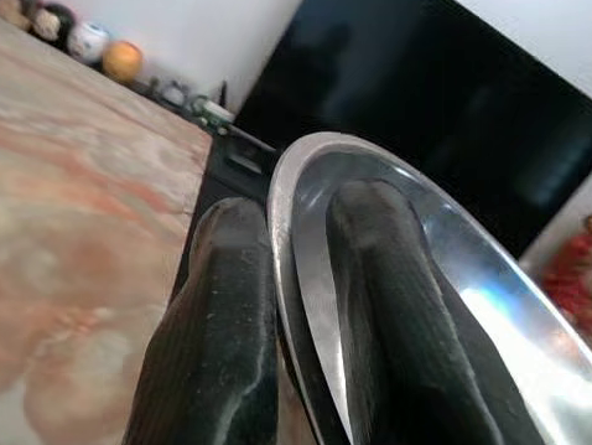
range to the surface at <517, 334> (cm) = 22.6
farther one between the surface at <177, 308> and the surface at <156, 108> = surface at <156, 108>
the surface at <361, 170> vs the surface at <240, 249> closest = surface at <240, 249>
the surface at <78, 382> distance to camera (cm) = 29.5
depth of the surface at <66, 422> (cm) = 26.9
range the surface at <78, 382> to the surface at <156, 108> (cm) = 63.1
